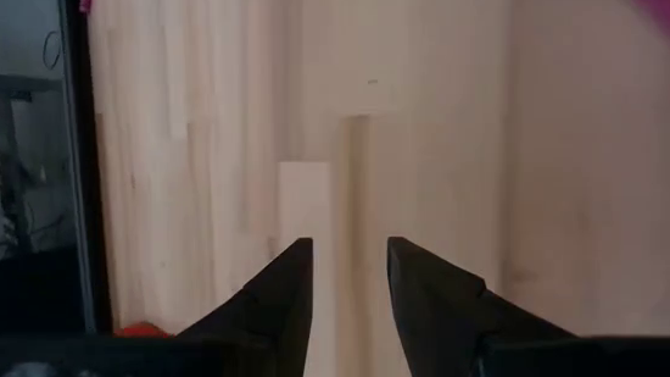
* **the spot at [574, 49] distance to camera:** 16 centimeters
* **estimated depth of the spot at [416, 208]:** 20 centimeters
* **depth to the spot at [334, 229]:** 23 centimeters
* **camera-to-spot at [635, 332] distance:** 15 centimeters
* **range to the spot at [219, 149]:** 28 centimeters
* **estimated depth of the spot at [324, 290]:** 24 centimeters
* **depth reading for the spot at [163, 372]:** 3 centimeters
